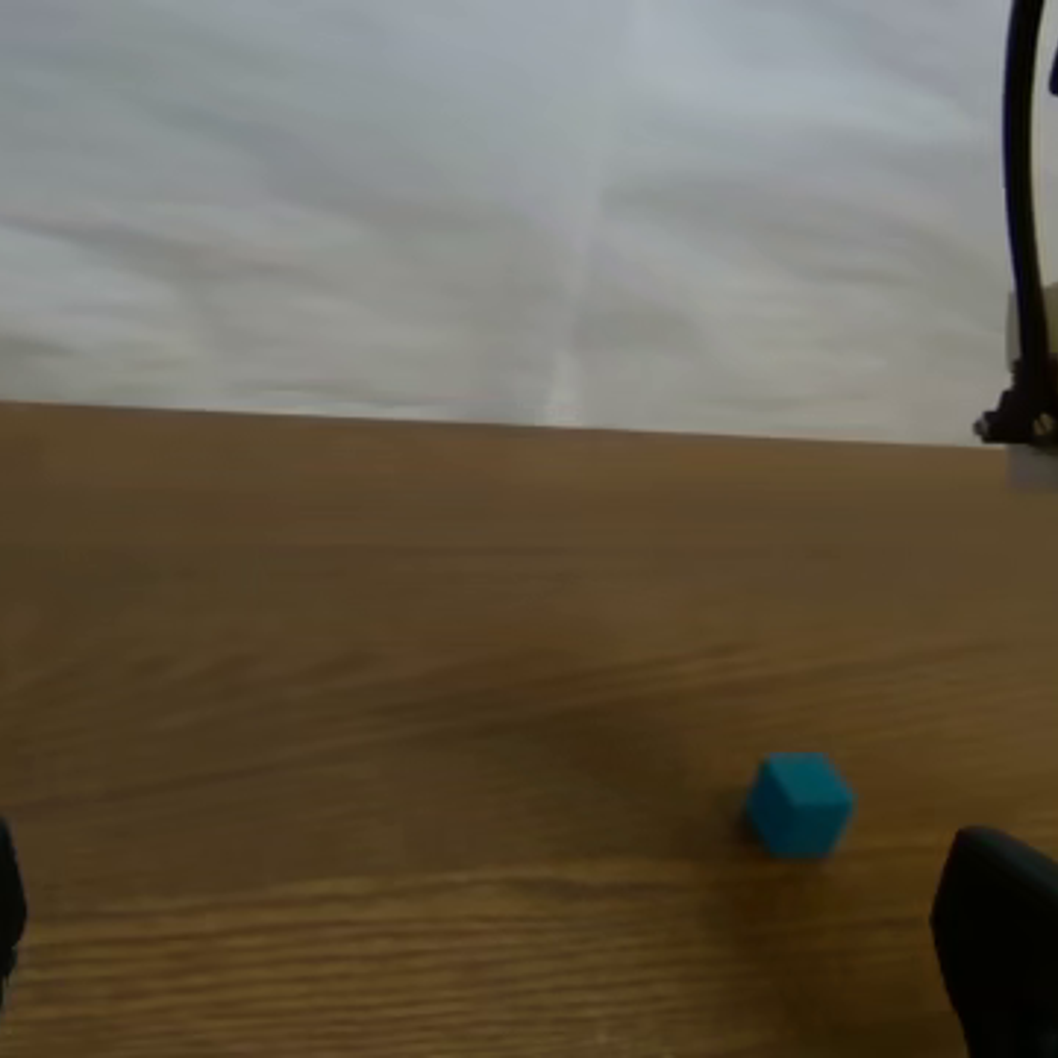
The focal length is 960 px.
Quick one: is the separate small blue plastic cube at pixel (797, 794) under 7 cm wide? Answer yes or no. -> yes
